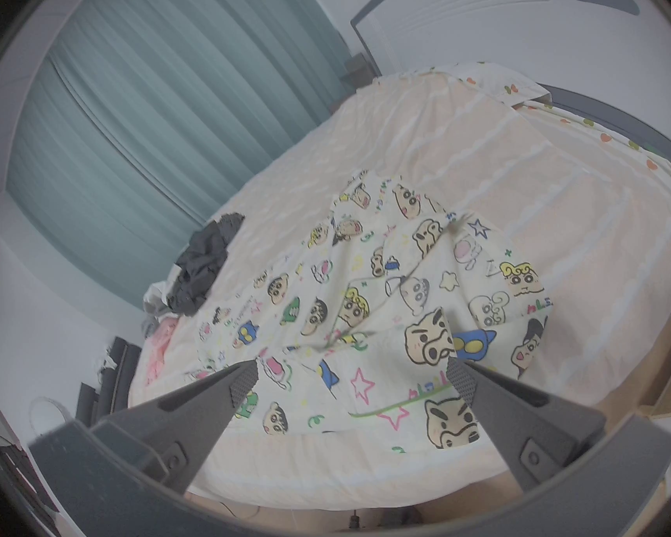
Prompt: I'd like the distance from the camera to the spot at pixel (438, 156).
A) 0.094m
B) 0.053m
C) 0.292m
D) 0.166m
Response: C) 0.292m

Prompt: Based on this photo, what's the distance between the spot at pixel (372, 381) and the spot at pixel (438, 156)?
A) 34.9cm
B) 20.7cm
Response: A) 34.9cm

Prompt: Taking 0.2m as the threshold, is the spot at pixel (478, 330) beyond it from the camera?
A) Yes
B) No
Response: B) No

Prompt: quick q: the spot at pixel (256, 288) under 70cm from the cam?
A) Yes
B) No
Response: A) Yes

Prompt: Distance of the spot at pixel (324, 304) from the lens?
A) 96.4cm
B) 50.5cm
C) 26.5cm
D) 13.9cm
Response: C) 26.5cm

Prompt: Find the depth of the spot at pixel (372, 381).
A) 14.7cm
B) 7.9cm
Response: A) 14.7cm

